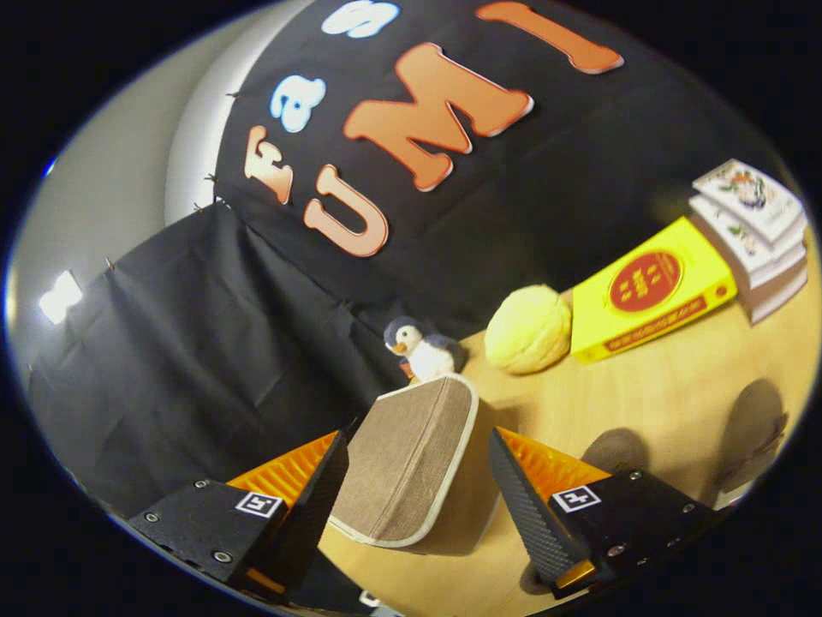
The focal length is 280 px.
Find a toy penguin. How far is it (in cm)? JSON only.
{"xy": [434, 354], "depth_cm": 62.6}
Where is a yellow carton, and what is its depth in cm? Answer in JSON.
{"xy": [647, 302], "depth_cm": 28.0}
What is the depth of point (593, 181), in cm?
40.4
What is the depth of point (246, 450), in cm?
70.8
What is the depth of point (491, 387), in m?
0.52
